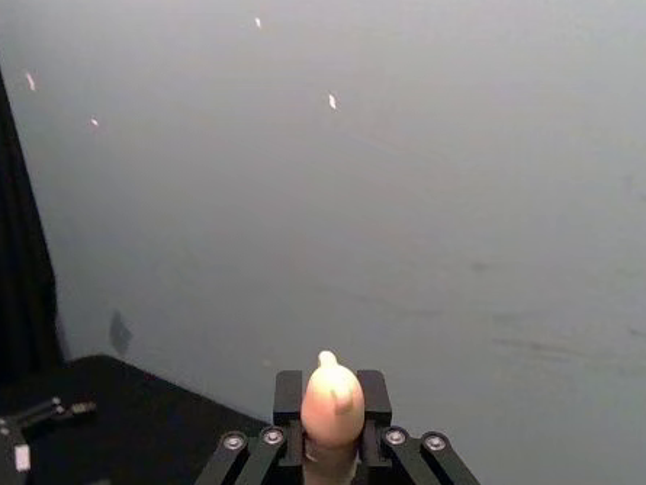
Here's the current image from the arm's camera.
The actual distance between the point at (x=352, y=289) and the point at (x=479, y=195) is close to 0.163 m.
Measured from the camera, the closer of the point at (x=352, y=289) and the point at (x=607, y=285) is the point at (x=607, y=285).
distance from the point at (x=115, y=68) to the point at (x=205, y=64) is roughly 0.183 m
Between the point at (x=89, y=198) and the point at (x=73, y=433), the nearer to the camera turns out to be the point at (x=73, y=433).
